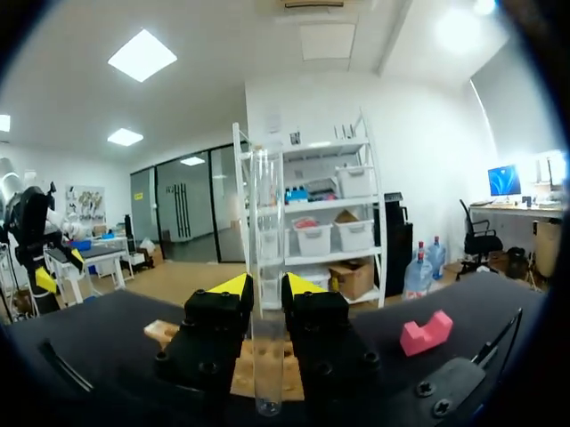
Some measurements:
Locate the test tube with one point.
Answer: (x=265, y=268)
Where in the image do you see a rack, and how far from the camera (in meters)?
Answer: (x=162, y=332), 0.18 m
